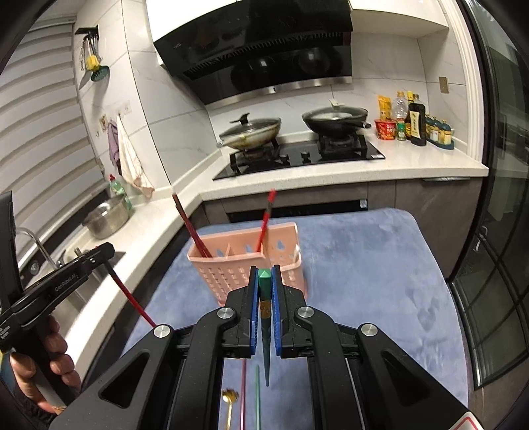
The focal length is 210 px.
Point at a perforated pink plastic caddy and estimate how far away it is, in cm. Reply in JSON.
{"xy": [231, 268], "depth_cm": 32.3}
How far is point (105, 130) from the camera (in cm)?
73.0
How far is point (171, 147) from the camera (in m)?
0.86
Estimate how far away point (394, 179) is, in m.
0.65
